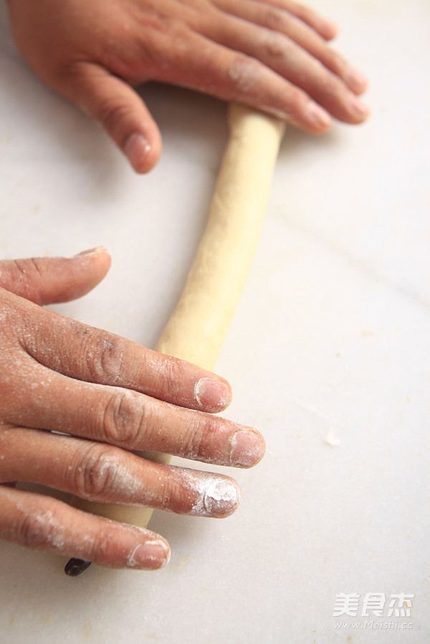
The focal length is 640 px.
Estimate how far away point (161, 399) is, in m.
0.220
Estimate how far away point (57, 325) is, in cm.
22.0
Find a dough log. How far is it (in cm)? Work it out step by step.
Position in the image: (216, 261)
Edge pixels: (124, 521), (267, 118)
Size in the image = √((267 - 124)² + (521 - 118)²) = 428 px
Physical size ≈ 18.5 cm
Distance from the camera = focal length · physical size / size in the image = 640 · 18.5 / 428 = 27.7 cm
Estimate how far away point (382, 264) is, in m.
0.311
